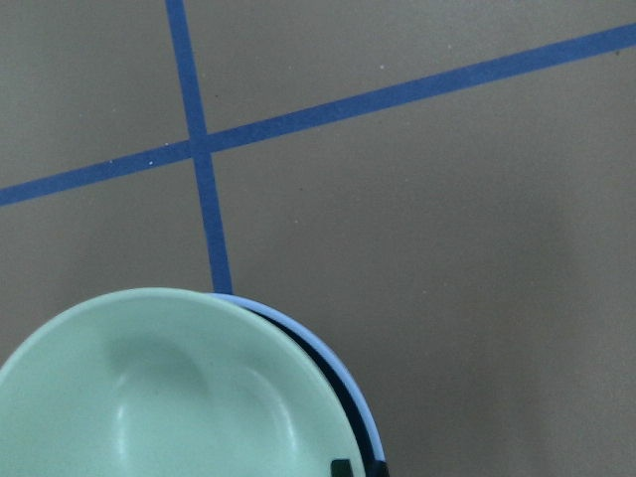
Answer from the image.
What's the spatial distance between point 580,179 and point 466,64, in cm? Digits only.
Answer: 7.3
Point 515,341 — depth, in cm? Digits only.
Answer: 20.2
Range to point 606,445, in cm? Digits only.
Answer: 19.2
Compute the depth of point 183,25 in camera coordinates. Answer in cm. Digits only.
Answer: 24.4
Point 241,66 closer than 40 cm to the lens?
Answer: Yep.
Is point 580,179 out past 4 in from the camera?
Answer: Yep.
